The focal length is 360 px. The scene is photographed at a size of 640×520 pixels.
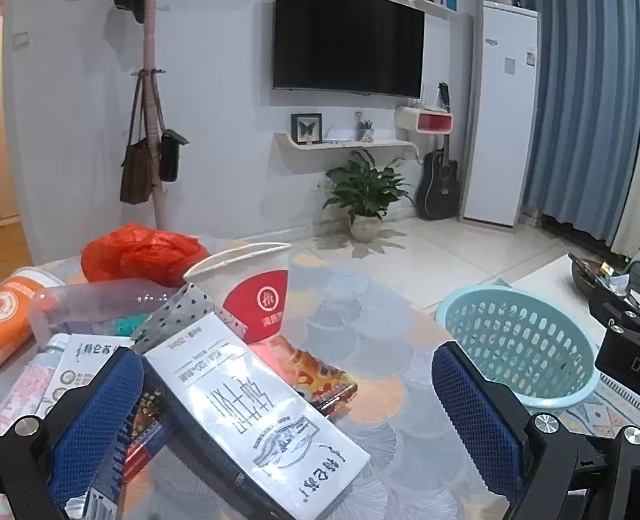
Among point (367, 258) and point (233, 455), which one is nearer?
point (233, 455)

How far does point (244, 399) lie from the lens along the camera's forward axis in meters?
0.18

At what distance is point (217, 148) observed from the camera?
1.70 m

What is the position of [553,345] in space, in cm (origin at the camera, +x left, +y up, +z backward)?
(-38.2, -14.0, -48.9)

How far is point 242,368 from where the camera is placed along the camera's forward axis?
191mm

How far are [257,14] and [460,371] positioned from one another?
1.91 m

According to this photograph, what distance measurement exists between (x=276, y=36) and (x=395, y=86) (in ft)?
2.77

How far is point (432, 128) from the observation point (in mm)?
2246

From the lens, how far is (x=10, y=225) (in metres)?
2.14

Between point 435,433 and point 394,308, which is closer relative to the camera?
point 435,433

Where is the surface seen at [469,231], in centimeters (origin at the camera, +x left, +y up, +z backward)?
(-108.4, 20.1, -246.6)

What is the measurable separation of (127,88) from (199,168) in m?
0.55

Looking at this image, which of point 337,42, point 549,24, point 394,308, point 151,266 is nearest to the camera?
point 151,266

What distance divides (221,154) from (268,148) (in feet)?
0.85

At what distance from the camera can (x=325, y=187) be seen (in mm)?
2136

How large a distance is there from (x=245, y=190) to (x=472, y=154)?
164.7 centimetres

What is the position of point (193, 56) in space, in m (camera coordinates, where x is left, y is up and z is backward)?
(0.579, 0.958, -1.430)

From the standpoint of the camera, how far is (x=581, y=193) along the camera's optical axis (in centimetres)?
219.6

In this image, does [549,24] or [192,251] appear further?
[549,24]

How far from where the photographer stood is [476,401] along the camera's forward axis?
0.08 meters

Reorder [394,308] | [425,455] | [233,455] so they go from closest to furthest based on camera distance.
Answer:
[233,455] < [425,455] < [394,308]

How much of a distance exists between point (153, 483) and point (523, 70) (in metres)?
2.80

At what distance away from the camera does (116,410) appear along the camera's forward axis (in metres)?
0.08
